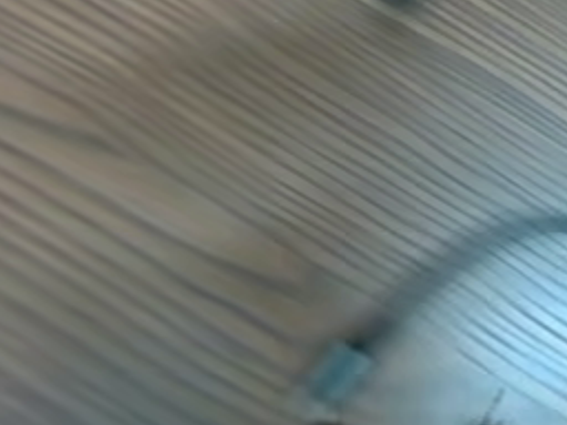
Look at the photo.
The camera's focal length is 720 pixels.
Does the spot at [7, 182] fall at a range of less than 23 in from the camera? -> yes
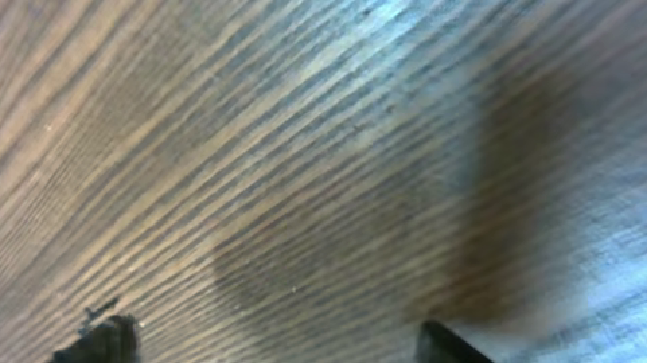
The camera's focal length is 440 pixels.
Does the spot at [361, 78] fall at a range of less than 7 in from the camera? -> yes
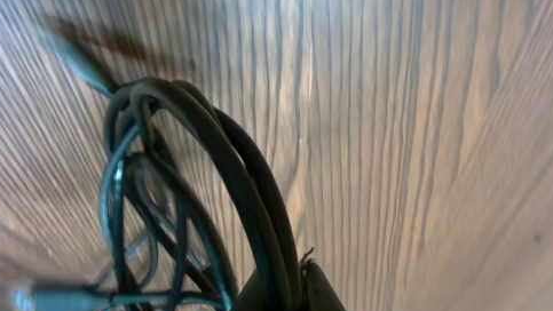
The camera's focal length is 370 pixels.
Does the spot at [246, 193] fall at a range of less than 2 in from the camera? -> no
